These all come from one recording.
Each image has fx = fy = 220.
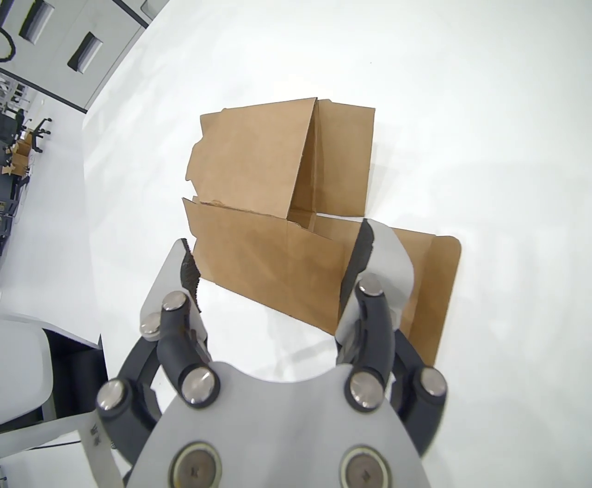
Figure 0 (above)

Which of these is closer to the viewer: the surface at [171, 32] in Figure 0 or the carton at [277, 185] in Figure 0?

carton at [277, 185] in Figure 0

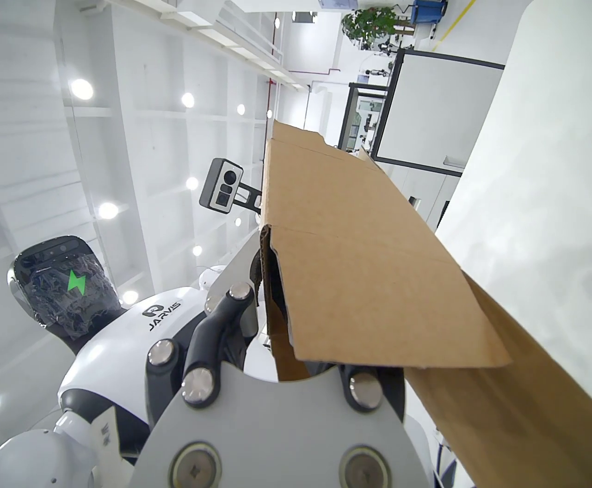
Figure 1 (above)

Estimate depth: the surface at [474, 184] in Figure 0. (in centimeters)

12.5

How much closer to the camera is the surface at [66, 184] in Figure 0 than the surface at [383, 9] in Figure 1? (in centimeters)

178.6

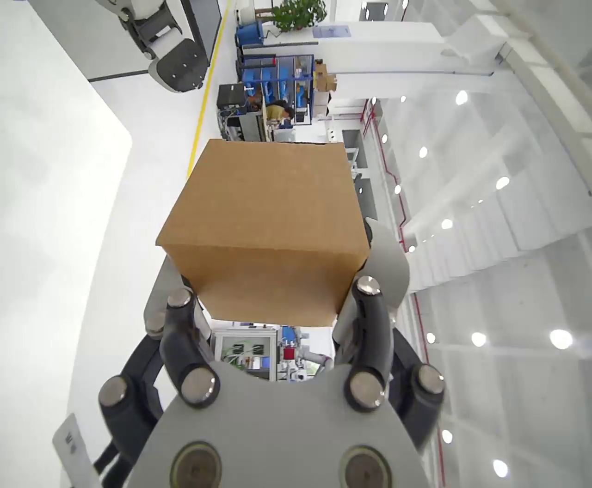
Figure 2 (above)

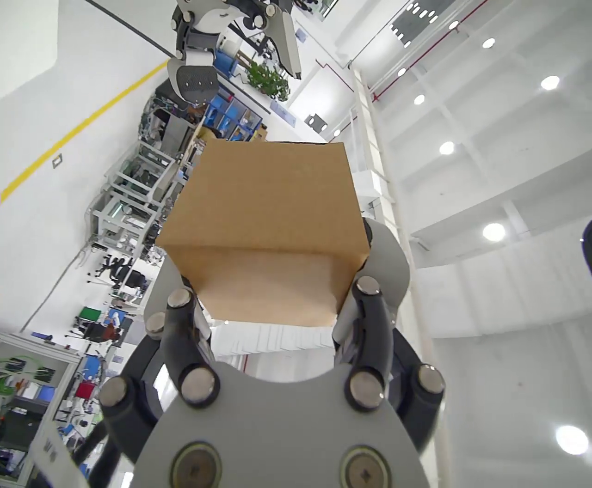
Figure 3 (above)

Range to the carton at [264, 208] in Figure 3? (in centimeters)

9.0

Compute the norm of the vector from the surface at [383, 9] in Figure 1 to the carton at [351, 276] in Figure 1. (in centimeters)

637.3

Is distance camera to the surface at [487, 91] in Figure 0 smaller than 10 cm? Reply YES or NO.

NO.

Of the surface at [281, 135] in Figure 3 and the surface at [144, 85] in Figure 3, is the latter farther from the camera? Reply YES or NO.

NO.

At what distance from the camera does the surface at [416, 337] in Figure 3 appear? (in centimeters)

349.5

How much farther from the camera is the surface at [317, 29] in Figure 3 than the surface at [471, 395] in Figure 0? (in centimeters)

527.8

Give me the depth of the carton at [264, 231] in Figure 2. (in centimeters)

8.4

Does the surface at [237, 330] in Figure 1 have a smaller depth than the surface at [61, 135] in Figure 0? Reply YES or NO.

YES.

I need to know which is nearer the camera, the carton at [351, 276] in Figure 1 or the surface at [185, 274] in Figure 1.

carton at [351, 276] in Figure 1

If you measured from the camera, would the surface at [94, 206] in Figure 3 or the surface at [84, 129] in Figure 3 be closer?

surface at [84, 129] in Figure 3

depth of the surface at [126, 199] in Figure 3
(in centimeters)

343.6

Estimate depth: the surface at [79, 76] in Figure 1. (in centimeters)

304.0

